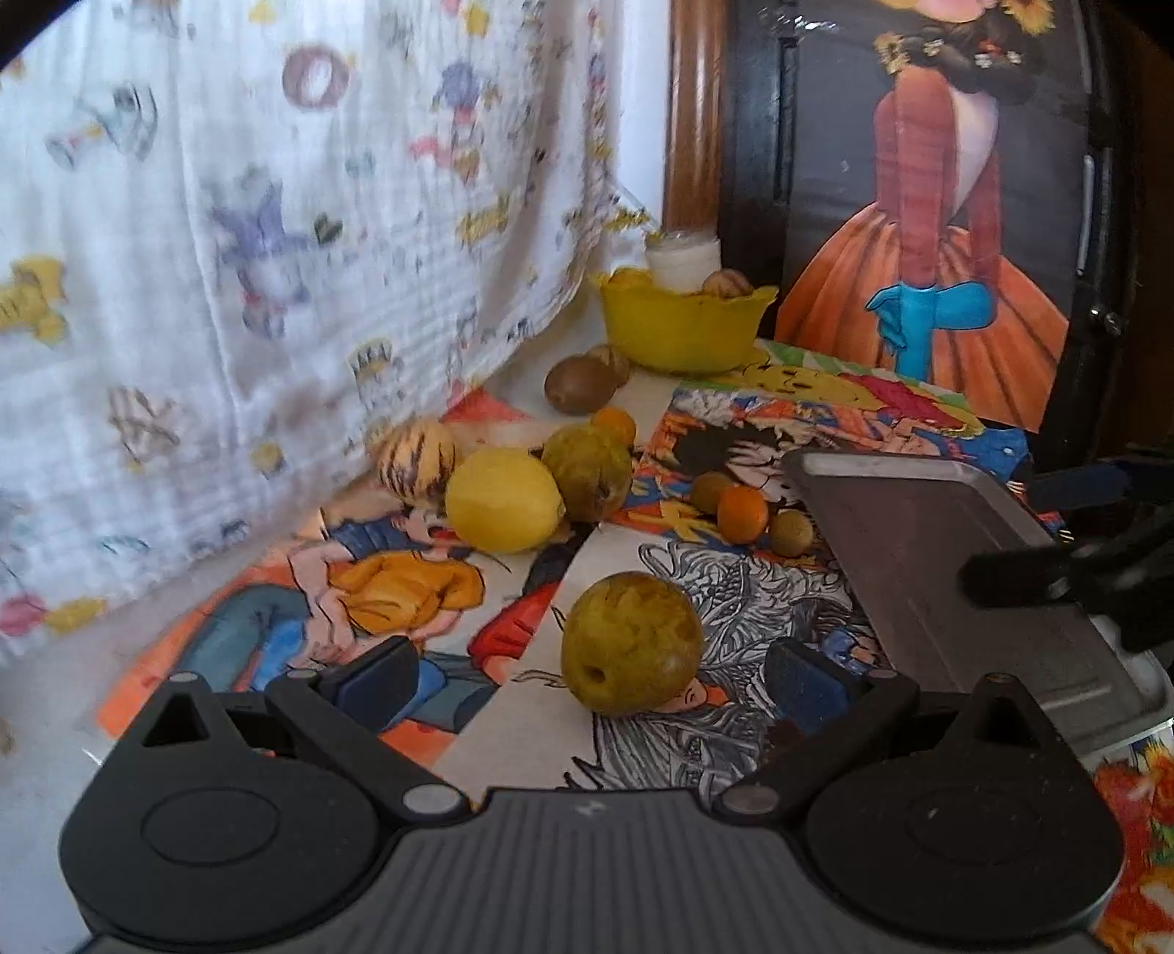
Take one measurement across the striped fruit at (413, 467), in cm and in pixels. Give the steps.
Real size ≈ 4.9 cm
Edges: (402, 500), (431, 419)
Apparent size = sqrt((431 - 402)^2 + (500 - 419)^2) = 86 px
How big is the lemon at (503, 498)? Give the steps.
Real size ≈ 5.7 cm
Edges: (447, 515), (555, 484)
Apparent size = sqrt((555 - 447)^2 + (515 - 484)^2) = 112 px
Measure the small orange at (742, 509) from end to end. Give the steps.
Real size ≈ 3.3 cm
Edges: (742, 485), (742, 544)
Apparent size = 544 - 485 = 59 px
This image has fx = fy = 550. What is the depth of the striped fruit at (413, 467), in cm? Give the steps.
Depth = focal length * real size / apparent size = 550 * 4.9 / 86 = 31.3 cm
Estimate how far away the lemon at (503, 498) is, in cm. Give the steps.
Depth = focal length * real size / apparent size = 550 * 5.7 / 112 = 28.0 cm
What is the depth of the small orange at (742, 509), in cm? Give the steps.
Depth = focal length * real size / apparent size = 550 * 3.3 / 59 = 30.8 cm
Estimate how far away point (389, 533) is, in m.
0.30
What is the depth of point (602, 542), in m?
0.29
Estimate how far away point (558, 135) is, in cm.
41.6
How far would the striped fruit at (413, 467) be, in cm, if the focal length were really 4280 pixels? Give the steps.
Depth = focal length * real size / apparent size = 4280 * 4.9 / 86 = 243.9 cm
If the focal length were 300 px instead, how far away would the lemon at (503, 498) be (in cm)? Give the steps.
Depth = focal length * real size / apparent size = 300 * 5.7 / 112 = 15.3 cm
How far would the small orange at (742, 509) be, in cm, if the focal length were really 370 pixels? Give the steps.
Depth = focal length * real size / apparent size = 370 * 3.3 / 59 = 20.7 cm
